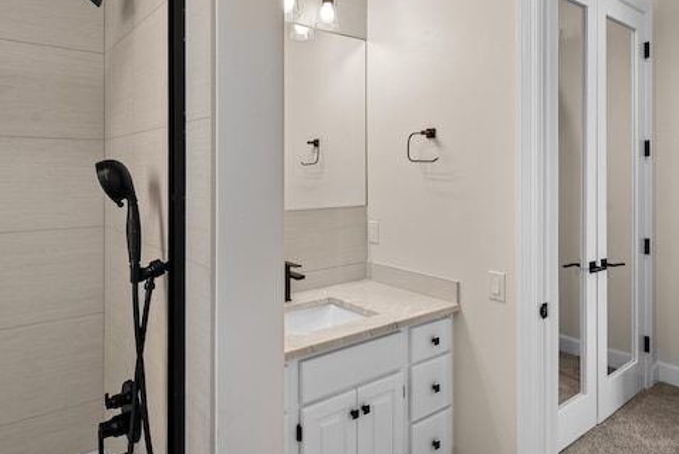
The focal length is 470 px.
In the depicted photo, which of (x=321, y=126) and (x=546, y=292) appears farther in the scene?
(x=321, y=126)

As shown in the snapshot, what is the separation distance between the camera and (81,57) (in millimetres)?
1390

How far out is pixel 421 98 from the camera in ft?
7.16

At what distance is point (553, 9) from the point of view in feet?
5.93

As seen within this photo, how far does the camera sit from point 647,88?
9.98 feet

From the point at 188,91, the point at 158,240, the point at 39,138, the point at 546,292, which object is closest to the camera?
the point at 188,91

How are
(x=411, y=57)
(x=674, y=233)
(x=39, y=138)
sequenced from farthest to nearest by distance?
(x=674, y=233) → (x=411, y=57) → (x=39, y=138)

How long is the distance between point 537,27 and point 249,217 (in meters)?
1.44

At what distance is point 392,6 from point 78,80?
4.96 feet

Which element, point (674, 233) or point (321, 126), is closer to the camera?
point (321, 126)

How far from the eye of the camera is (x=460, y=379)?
2.13 m

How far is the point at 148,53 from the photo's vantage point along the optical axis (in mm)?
1139

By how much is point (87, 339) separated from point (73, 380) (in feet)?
0.43

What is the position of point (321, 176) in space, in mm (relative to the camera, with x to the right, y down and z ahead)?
(-89, -244, 2258)

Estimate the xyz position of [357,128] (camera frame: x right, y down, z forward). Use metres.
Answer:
(0.09, -0.51, 2.40)

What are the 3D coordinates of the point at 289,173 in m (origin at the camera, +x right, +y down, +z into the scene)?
(-0.23, -0.25, 2.14)

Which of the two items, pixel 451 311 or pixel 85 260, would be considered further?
pixel 451 311

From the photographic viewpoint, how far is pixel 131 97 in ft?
4.13

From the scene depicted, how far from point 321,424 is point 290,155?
3.66ft

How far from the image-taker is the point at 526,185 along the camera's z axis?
182 centimetres

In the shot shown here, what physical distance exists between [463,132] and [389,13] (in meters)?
0.74

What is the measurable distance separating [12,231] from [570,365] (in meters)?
2.49

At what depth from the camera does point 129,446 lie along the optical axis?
1.04 metres
